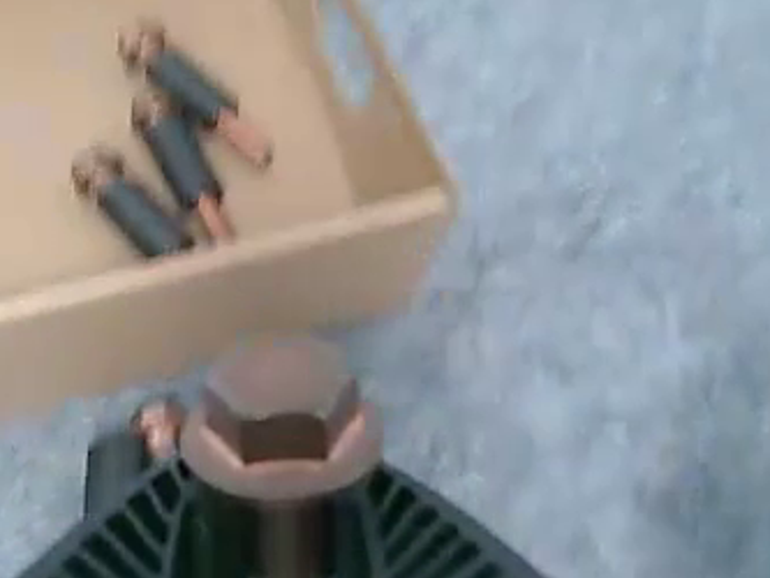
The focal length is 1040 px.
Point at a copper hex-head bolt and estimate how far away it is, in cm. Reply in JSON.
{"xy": [204, 100], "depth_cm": 39.0}
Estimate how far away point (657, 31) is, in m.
0.46
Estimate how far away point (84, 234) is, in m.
0.37
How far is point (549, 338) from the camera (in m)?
0.38
